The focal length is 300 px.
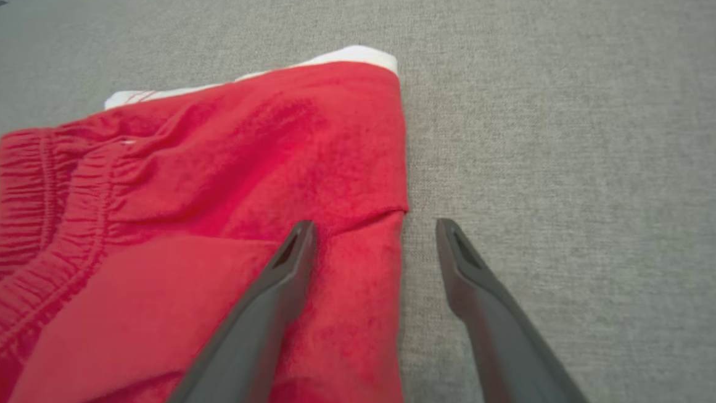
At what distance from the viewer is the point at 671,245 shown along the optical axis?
10.0cm

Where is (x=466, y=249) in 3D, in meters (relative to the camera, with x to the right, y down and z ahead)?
(0.032, 0.014, 0.090)

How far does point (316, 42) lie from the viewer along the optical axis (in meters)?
0.169

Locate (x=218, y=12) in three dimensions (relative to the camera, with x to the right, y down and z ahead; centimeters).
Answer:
(-9.3, -12.6, 20.2)

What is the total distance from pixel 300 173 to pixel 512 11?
14.3 cm

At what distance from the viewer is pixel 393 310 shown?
94mm

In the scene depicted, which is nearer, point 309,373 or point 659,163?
point 309,373

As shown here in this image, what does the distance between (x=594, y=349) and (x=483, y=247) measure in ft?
0.151

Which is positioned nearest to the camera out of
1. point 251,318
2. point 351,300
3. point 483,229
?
point 251,318

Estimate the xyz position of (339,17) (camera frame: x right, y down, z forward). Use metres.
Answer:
(-0.011, -0.106, 0.175)

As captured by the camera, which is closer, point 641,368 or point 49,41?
point 641,368

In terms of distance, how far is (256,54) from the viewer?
0.569 ft

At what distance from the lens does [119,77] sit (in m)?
0.192

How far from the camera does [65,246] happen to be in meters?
0.110

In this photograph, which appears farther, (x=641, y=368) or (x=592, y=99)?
(x=592, y=99)

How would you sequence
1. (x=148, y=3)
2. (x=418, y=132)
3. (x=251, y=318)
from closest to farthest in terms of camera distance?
(x=251, y=318) < (x=418, y=132) < (x=148, y=3)

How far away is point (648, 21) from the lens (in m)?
0.138

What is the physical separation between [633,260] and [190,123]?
17.0cm

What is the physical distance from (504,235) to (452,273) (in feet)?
0.124

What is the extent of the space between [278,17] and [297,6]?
0.014m

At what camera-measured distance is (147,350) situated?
0.269 ft

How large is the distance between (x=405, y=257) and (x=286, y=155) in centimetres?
5.7

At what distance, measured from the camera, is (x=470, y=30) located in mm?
153
